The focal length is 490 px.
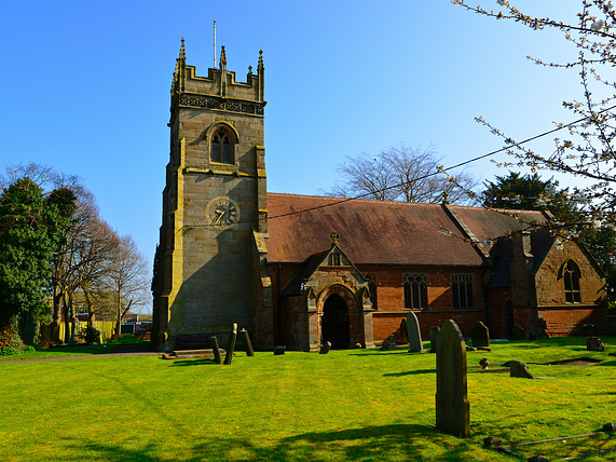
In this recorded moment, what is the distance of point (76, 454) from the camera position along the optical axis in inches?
275

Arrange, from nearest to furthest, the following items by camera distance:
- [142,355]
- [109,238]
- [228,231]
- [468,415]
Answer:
[468,415], [142,355], [228,231], [109,238]

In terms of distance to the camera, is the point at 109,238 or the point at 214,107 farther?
the point at 109,238

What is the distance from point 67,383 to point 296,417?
8934mm

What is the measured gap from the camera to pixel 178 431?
26.9 feet

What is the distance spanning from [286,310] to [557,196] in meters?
20.5

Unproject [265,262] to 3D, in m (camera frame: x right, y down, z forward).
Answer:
(-2.31, 1.75, 26.91)

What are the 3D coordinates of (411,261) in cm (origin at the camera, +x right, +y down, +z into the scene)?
(626, 186, 2949)

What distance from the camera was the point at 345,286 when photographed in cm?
2562

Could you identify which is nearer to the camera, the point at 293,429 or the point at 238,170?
the point at 293,429

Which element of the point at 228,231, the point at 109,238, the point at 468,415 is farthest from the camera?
the point at 109,238

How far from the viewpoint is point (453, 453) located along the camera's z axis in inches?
262

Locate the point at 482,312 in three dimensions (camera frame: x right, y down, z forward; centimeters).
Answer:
(1114, 519, 3104)

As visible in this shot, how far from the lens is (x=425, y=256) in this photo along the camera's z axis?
30.3m

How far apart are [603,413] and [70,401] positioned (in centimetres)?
1114

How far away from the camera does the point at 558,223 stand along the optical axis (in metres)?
7.48

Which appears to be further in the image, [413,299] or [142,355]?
[413,299]

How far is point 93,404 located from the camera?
11.0 m

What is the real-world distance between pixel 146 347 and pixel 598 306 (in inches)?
1108

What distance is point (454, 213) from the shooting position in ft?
114

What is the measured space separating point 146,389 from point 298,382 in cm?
404

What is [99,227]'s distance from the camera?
1808 inches

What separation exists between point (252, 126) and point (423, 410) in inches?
950
